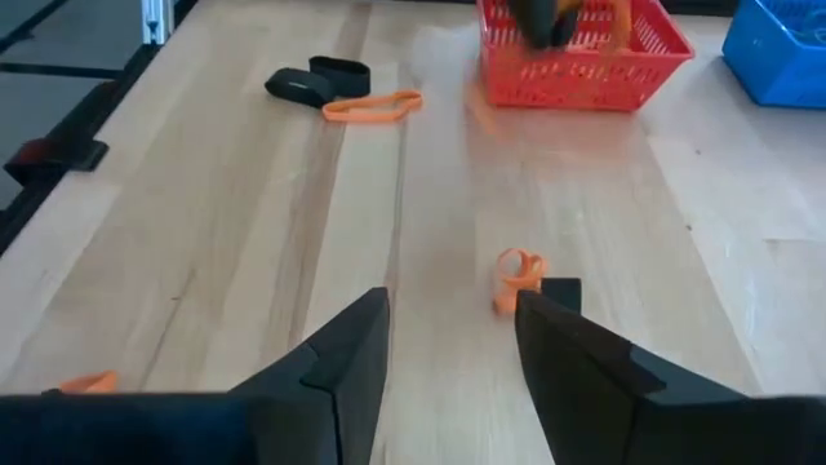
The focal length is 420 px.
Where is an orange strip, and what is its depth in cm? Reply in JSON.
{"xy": [405, 98], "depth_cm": 34.5}
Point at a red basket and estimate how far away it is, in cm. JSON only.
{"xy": [586, 79], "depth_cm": 31.4}
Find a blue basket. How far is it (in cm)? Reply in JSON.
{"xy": [776, 39], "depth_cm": 32.8}
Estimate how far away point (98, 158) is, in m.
0.287
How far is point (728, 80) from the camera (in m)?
0.383
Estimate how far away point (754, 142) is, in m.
0.329
